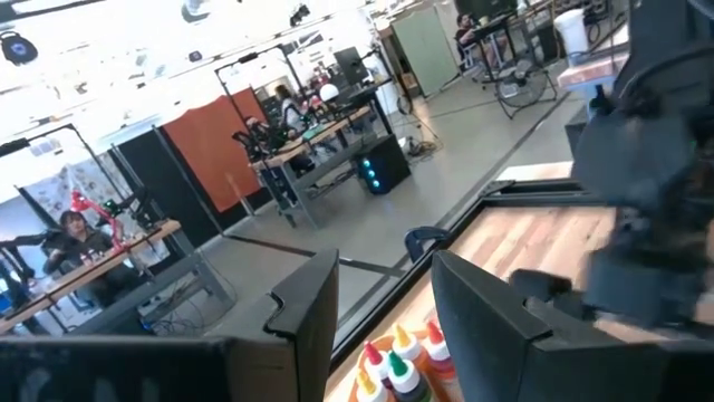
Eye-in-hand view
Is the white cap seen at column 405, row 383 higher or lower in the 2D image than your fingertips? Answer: Lower
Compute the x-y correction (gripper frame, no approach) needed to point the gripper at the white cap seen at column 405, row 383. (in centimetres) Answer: Right 3.4 centimetres; down 22.6 centimetres
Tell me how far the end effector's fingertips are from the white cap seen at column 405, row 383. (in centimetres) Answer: Roughly 28.6 centimetres
